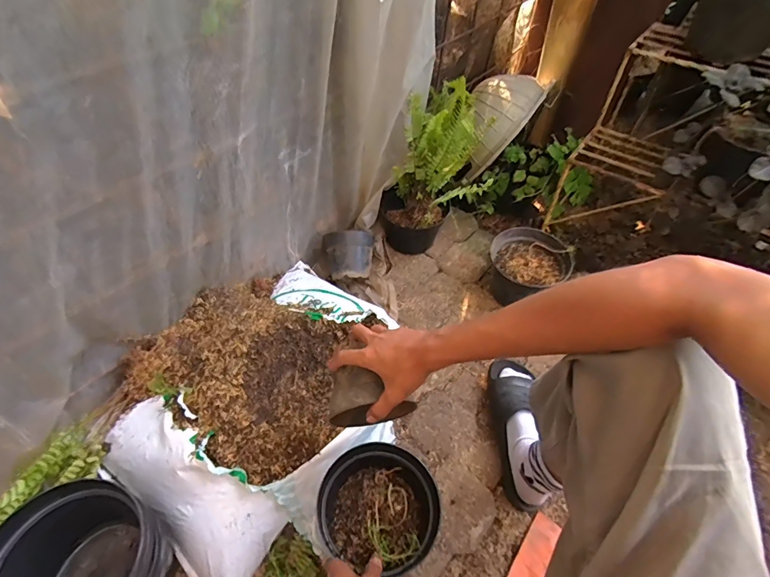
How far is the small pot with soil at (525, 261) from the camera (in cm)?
96.2
